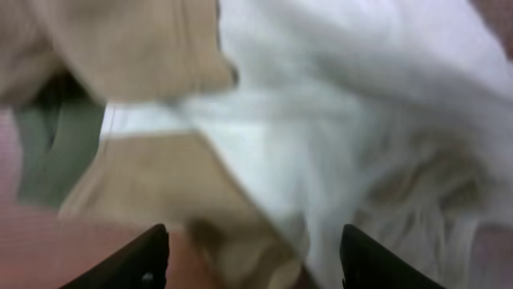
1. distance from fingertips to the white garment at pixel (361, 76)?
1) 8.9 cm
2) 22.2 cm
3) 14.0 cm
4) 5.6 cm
1) 8.9 cm
